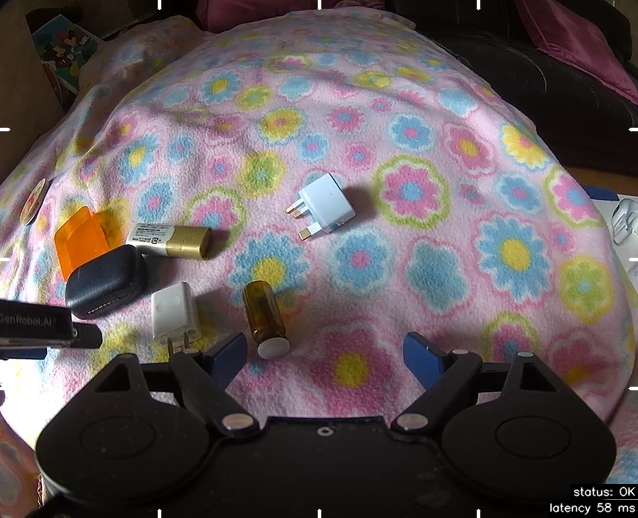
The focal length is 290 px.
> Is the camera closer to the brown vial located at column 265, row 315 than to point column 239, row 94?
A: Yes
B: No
A
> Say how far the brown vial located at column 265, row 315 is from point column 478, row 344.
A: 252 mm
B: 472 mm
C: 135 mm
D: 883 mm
C
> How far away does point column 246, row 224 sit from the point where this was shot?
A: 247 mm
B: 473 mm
A
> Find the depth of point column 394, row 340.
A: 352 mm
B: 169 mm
B
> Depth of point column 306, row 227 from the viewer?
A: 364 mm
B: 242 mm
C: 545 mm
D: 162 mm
B
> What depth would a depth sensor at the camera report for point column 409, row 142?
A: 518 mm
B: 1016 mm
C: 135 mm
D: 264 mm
D
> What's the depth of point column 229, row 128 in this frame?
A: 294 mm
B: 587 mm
A
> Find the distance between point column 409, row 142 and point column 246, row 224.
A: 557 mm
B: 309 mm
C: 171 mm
C
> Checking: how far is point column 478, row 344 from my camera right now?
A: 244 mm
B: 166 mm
B
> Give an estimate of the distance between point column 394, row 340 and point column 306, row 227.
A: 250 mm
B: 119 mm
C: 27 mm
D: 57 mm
B
